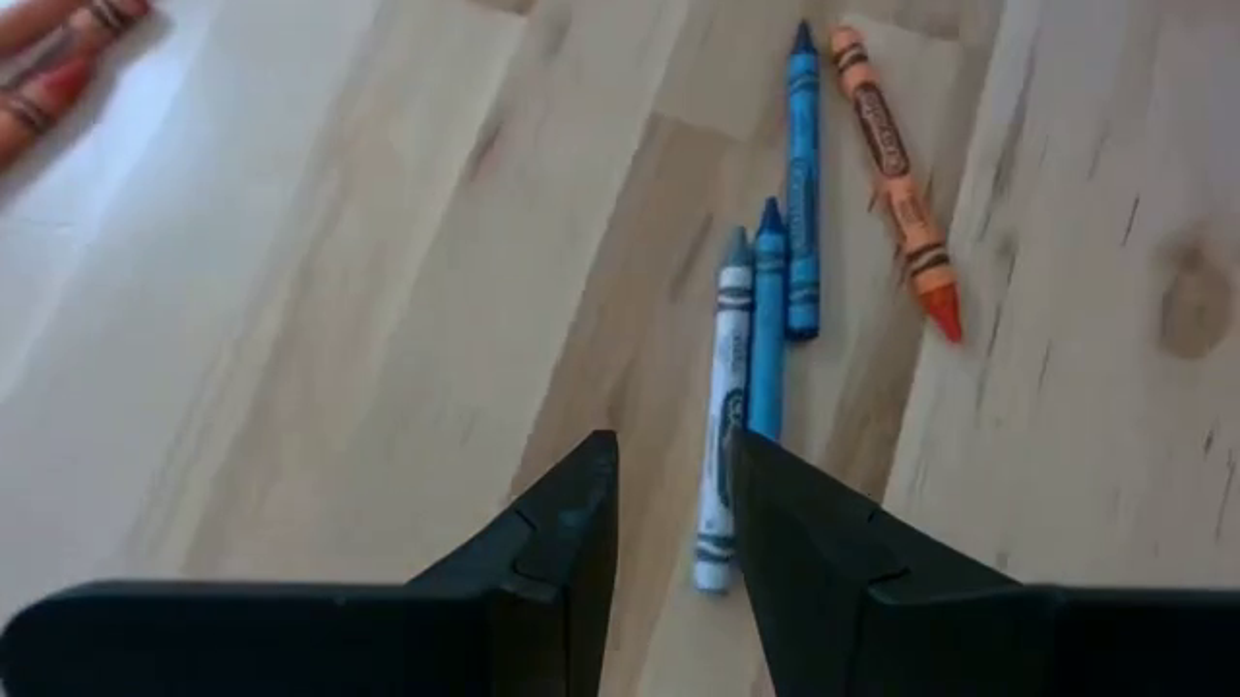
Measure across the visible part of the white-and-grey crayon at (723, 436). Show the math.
Real span ≈ 9.3 cm
Opposite edges: (712, 592), (740, 227)
Apparent span = √((740 − 712)² + (592 − 227)²) = 366 px
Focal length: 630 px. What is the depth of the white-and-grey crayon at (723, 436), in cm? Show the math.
Depth = focal length × real span ÷ apparent span = 630 × 9.3 ÷ 366 = 16.0 cm
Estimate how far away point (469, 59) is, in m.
0.183
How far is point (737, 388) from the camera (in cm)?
15.5
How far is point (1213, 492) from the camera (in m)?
0.153
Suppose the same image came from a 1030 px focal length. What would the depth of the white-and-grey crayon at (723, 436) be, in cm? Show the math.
Depth = focal length × real span ÷ apparent span = 1030 × 9.3 ÷ 366 = 26.2 cm
